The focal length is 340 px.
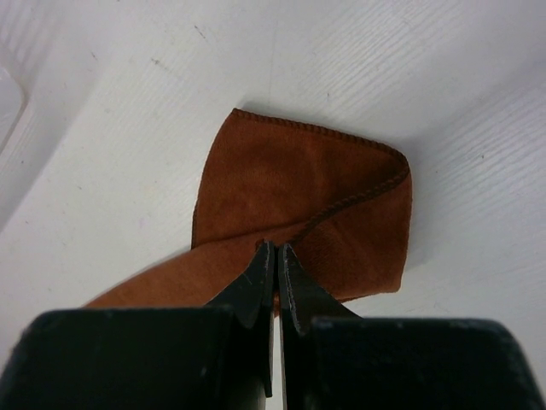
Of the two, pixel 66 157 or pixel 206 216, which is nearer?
pixel 206 216

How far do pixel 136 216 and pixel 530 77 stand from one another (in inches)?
11.90

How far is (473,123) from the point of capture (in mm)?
188

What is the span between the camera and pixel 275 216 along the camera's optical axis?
24.9cm

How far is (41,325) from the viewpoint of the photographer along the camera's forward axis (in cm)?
3.3

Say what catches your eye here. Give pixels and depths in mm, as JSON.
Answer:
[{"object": "towel", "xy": [290, 188], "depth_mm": 236}]

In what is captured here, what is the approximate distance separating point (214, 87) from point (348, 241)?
0.458 ft

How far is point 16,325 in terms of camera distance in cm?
46.0

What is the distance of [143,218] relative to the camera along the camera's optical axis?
302 millimetres

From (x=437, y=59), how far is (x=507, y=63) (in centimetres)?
3.4

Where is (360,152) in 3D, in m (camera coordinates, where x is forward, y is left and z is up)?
(0.212, -0.051, 0.037)

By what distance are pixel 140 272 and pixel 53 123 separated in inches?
6.23

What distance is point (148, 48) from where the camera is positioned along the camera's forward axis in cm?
24.0

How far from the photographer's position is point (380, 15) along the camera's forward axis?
18.5 centimetres

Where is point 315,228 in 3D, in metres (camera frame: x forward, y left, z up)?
(0.221, -0.023, -0.012)

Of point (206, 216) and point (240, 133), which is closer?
point (240, 133)

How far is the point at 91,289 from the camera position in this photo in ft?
1.211

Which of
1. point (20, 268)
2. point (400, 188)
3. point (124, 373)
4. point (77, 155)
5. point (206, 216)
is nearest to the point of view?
point (124, 373)
